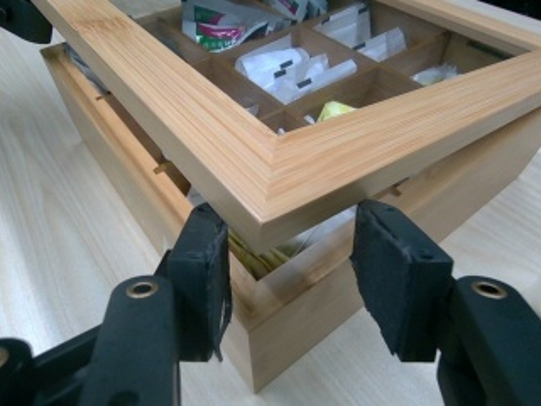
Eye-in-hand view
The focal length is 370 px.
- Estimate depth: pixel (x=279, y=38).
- 0.241 metres
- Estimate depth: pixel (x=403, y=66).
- 0.225 metres
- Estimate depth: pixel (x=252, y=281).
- 0.121 metres
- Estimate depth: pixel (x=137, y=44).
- 0.155 metres
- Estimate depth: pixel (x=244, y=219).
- 0.081 metres
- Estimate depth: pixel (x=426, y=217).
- 0.163 metres
